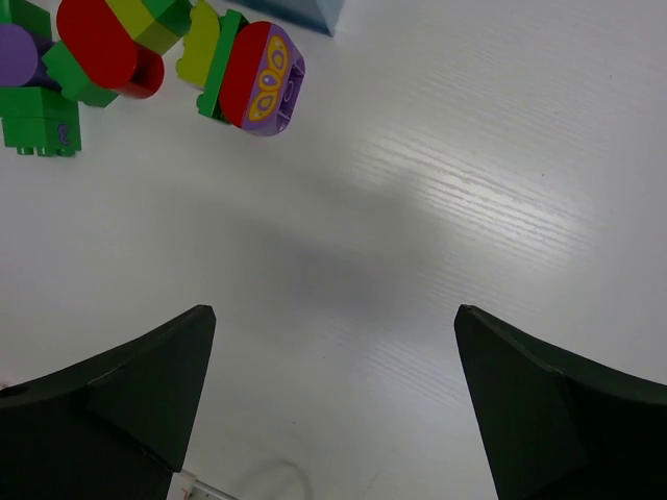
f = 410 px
To push the yellow block at (200, 42) off the farther of the photo's left and right edges, which side of it do I poke, left or right? left
With a left-right mirroring error, which side of the gripper would the green lego at (64, 68) show up on in the camera image, left or right? right
Reading the objects left to right like words in a sentence, does the purple block at (24, 47) come after or before the yellow block at (200, 42)? before
To set a sponge in the same half of the image as the green lego at (64, 68), should the robot put it in the right or left half? left
